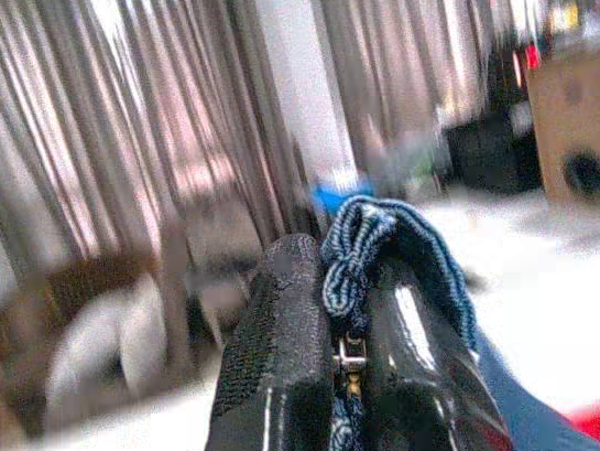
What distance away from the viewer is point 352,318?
0.069 meters

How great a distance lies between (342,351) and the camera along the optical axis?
0.069 m

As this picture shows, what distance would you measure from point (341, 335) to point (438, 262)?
0.021 m

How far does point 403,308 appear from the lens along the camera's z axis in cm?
6.6

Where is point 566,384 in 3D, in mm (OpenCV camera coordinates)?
(275, 164, 461)

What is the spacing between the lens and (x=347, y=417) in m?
0.066

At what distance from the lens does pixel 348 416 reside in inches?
2.60

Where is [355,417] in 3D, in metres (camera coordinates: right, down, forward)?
(0.008, 0.028, 0.066)

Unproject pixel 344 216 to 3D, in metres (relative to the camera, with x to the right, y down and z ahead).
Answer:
(0.008, -0.001, 0.078)

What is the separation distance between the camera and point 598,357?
1.602 ft

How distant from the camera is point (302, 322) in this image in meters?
0.063

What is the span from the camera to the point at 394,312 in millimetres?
65

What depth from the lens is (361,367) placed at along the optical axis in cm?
6.7
